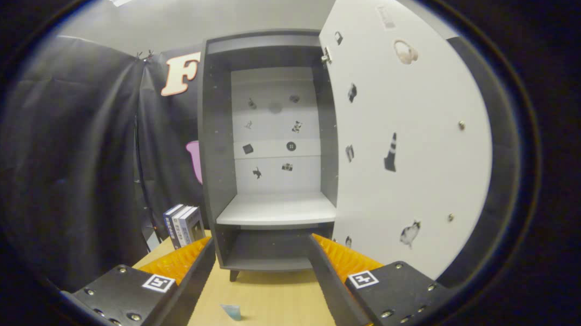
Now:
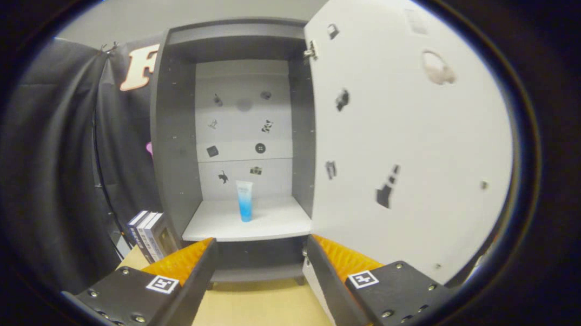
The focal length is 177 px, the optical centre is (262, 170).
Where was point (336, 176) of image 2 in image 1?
[354, 157]
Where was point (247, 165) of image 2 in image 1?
[279, 162]
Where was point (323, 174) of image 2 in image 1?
[344, 159]
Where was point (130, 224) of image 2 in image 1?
[166, 214]
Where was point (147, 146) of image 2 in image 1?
[188, 146]
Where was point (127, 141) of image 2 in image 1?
[168, 141]
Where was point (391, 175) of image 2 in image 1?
[392, 142]
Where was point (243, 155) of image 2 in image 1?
[276, 153]
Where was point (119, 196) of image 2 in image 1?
[157, 191]
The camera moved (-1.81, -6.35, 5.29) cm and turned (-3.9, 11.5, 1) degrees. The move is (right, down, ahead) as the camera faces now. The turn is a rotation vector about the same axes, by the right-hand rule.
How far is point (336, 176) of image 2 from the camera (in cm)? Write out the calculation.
Same point in image 1: (354, 157)
Lens distortion: too large to triangulate
Depth by eye ~ 30.2 cm
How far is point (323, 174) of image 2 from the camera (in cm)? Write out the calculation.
Same point in image 1: (344, 159)
Lens distortion: too large to triangulate
Depth by eye ~ 35.3 cm
